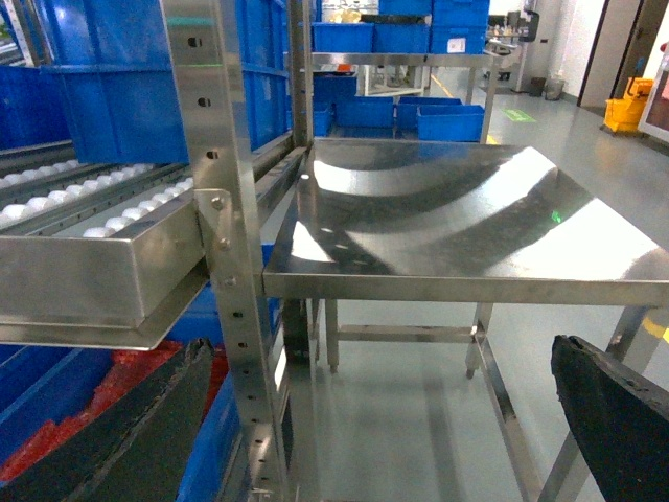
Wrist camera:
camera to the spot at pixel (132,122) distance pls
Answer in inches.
29.6
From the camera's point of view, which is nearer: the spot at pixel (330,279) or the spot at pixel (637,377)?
spot at pixel (637,377)
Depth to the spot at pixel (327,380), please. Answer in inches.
56.4
